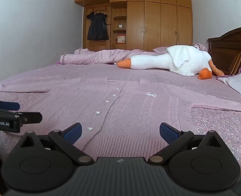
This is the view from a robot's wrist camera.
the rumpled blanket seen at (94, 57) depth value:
45.2 inches
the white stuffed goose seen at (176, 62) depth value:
34.2 inches
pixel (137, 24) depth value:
99.8 inches
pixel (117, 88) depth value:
18.2 inches
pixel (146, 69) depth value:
38.2 inches
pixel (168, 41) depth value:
100.2 inches
